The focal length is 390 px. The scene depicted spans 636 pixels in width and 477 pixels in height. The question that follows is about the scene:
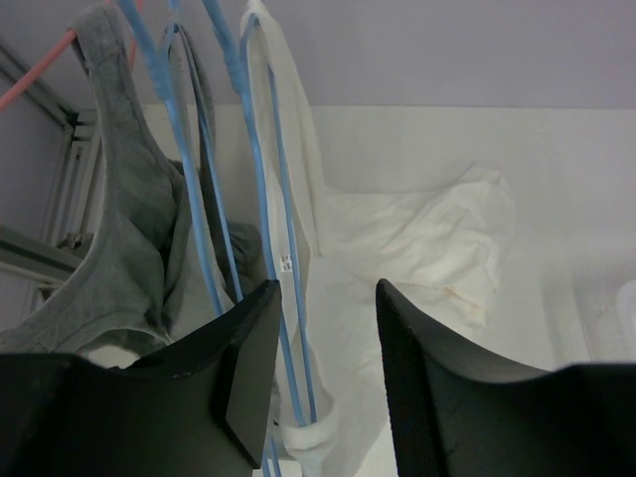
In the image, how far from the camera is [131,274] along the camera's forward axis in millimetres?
336

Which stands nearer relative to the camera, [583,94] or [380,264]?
[380,264]

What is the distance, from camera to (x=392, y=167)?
2.029ft

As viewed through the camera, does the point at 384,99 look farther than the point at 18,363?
Yes

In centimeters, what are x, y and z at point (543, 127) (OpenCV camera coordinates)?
(36.8, -18.7, 64.4)

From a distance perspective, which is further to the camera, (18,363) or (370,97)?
(370,97)

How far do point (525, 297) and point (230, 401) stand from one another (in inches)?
22.55

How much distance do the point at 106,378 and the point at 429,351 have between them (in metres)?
0.06

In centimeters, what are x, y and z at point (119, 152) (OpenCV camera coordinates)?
(-15.4, -6.6, 29.2)

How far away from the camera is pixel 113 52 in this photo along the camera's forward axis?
10.29 inches

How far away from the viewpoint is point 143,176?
337mm

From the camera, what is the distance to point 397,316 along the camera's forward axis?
104 mm

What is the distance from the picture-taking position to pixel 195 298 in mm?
469

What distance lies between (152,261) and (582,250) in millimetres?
593

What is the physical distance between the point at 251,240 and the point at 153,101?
0.31 m

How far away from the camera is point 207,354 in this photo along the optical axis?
7.8cm

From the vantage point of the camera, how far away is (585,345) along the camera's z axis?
1.758ft
